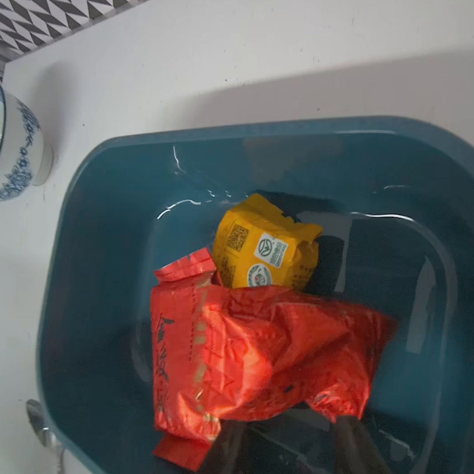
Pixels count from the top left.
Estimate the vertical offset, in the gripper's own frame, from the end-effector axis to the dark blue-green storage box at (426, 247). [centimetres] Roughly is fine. 2 centimetres up
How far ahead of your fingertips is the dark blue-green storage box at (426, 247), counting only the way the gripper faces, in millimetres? About 74 millimetres
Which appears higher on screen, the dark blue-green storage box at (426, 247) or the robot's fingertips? The dark blue-green storage box at (426, 247)
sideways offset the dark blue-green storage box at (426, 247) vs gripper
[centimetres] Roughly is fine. 8 centimetres to the right
